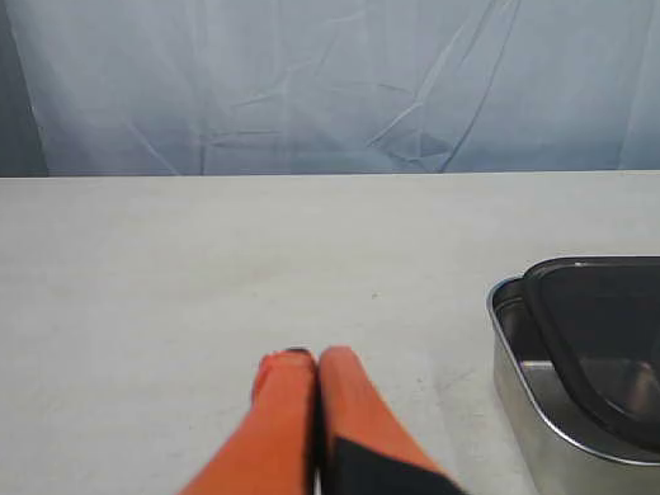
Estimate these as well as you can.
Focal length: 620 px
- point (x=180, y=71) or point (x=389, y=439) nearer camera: point (x=389, y=439)
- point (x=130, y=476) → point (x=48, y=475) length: 4.4 centimeters
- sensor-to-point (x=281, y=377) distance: 10.2 centimeters
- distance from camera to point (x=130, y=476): 34.0 centimeters
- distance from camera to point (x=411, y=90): 72.3 centimeters
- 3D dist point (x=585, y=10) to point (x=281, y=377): 70.4 centimeters
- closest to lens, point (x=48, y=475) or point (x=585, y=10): point (x=48, y=475)
